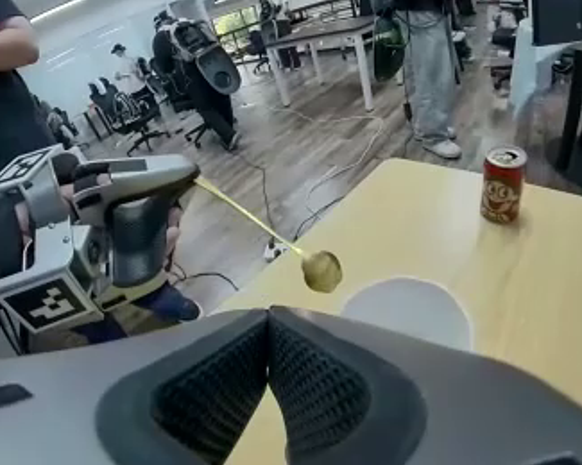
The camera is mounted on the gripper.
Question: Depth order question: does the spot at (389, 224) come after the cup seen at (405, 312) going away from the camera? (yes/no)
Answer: Yes

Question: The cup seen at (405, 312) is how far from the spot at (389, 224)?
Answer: The 3D distance between the spot at (389, 224) and the cup seen at (405, 312) comes to 19.9 cm.

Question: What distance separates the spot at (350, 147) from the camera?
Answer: The camera sees the spot at (350, 147) at a depth of 188.5 cm.

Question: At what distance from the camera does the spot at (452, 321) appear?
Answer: Looking through the camera, the spot at (452, 321) is about 19.1 cm away.

